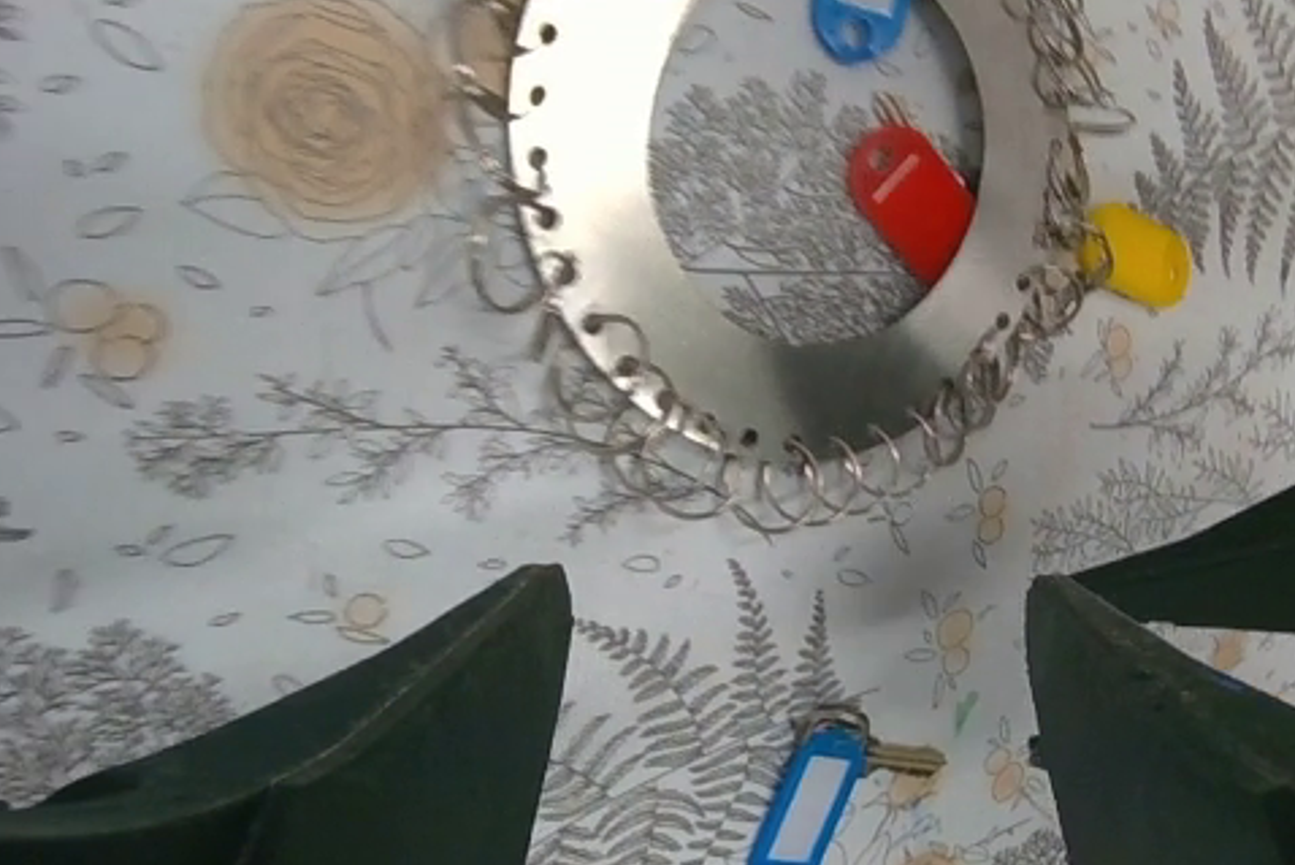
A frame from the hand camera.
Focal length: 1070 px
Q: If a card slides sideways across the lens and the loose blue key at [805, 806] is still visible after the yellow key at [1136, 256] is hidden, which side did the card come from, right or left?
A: right
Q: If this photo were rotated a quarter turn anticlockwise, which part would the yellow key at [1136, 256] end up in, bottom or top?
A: top
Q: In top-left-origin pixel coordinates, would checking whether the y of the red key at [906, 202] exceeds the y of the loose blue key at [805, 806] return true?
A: no
